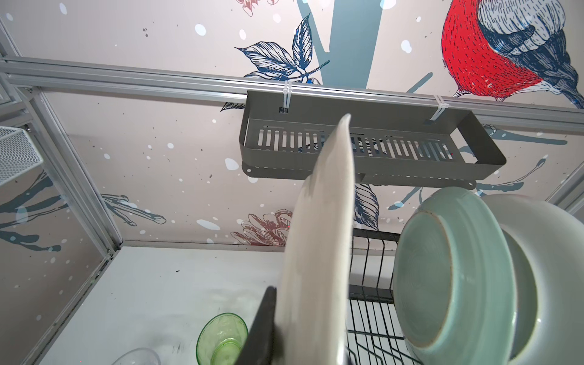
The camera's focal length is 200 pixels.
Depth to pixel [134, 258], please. Close to 0.539 metres.
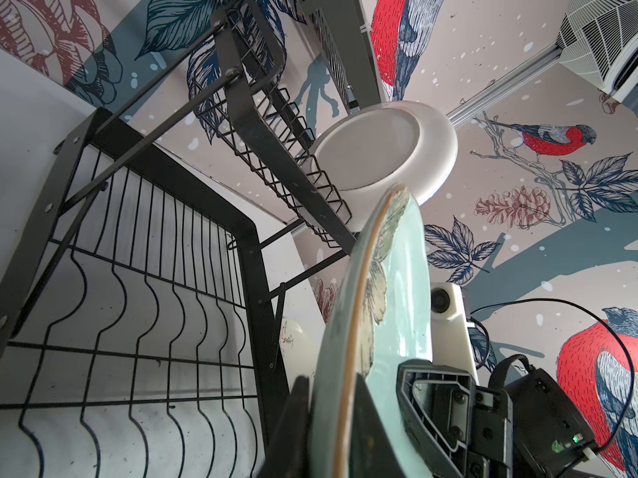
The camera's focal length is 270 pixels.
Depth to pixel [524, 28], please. Close to 0.661 metres.
